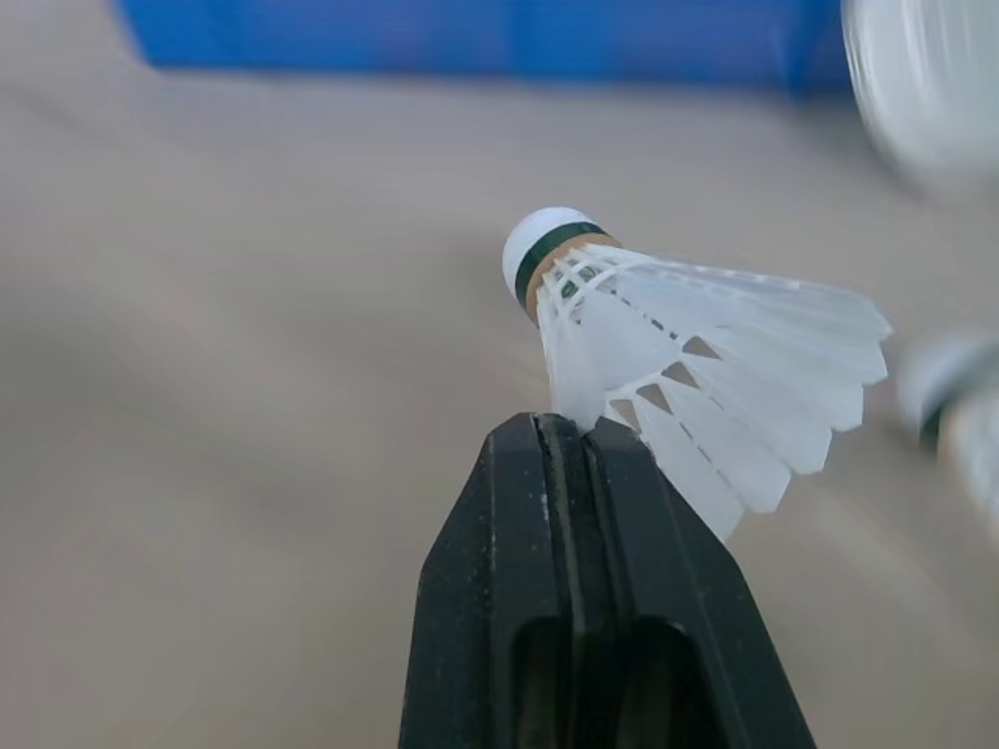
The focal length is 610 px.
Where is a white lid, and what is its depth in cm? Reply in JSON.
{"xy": [547, 219], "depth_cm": 12.9}
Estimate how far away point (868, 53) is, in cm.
21.1
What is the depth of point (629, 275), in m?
0.120
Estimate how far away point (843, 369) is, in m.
0.122
